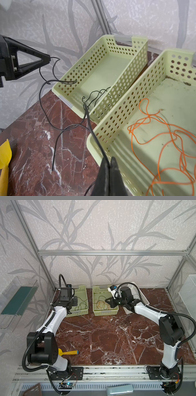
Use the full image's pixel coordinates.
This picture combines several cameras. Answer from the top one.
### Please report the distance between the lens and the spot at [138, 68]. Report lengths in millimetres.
346mm

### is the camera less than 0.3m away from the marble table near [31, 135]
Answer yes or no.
no

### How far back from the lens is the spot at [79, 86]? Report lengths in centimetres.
46.2cm

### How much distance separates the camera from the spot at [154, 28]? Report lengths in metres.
0.378m

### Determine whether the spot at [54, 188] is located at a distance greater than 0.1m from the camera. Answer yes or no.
yes

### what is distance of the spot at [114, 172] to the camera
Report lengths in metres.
0.072m

